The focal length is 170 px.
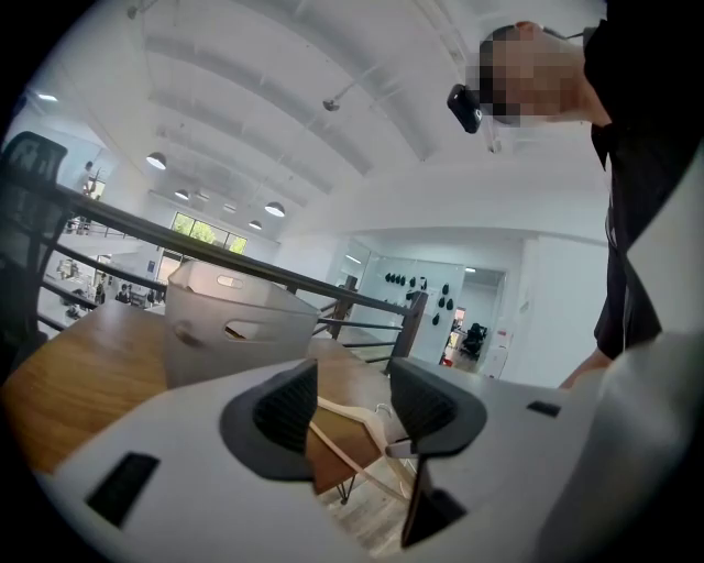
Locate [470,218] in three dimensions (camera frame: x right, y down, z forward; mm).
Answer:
(1442, -751, 1742)

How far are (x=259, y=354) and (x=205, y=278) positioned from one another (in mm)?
366

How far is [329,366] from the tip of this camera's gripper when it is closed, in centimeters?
53.7

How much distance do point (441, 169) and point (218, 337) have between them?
10.280 feet

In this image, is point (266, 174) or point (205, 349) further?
point (266, 174)

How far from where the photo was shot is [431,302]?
12.340 feet

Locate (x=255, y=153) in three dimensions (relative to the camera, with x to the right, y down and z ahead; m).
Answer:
(-2.529, -3.256, 3.321)

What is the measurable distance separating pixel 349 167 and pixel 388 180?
1190 millimetres

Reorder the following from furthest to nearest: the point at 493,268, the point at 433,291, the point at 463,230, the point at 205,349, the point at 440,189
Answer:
1. the point at 433,291
2. the point at 493,268
3. the point at 440,189
4. the point at 463,230
5. the point at 205,349

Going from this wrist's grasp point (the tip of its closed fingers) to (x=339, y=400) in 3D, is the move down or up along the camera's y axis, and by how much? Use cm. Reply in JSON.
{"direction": "down", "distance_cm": 27.0}

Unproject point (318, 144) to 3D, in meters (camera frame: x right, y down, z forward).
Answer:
(-0.751, -2.885, 2.951)

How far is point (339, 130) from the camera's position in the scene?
8.254 feet

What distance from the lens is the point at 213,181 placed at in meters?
4.375

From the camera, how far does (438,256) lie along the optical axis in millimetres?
3769

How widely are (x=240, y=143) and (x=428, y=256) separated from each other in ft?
18.045

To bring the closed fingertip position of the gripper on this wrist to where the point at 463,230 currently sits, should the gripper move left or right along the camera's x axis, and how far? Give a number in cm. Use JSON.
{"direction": "right", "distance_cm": 140.3}

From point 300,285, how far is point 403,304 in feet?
12.419

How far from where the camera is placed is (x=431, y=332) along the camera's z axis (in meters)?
3.569

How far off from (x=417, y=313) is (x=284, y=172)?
4.821 meters

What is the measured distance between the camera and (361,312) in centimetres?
503.6

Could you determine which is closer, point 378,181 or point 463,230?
point 463,230

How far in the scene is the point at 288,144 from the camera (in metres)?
3.088

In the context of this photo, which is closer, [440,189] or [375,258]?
[440,189]

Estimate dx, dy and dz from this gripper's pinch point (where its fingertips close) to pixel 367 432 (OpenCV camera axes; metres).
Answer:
(0.024, 0.287, 0.178)

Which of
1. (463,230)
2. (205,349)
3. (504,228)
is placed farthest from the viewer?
(463,230)

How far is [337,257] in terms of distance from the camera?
4.105 m

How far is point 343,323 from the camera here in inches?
46.31
